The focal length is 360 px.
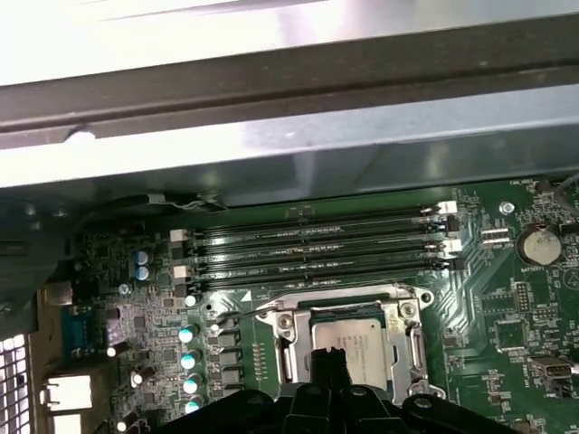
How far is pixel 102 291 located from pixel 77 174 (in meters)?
0.174

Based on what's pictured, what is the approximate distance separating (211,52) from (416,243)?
170mm

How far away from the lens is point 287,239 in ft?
0.686

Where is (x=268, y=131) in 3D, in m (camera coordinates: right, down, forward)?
(-0.003, -0.016, 0.063)

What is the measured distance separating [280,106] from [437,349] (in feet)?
0.620

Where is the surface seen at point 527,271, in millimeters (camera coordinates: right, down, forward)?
(137, 27, 203)

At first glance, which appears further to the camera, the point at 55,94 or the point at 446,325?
the point at 446,325

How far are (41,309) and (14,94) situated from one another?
163 millimetres

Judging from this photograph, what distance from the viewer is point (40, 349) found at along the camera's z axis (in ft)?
0.607

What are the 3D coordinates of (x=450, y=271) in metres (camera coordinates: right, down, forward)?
(0.093, 0.028, 0.205)

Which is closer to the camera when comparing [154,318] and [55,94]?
[55,94]

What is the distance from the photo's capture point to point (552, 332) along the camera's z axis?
200 millimetres

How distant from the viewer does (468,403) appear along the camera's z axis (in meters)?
0.201

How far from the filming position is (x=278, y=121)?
0.063 m

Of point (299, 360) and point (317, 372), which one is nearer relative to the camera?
point (317, 372)

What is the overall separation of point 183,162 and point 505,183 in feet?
0.667

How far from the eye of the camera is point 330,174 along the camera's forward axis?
149 millimetres

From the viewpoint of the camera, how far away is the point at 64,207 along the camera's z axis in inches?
6.47

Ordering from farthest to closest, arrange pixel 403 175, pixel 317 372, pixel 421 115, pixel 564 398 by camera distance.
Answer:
pixel 564 398, pixel 403 175, pixel 317 372, pixel 421 115

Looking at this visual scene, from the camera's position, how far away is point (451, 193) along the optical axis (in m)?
0.207

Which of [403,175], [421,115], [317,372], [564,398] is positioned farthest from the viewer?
[564,398]

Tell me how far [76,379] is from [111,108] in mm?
175

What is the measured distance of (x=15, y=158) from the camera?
0.066 meters
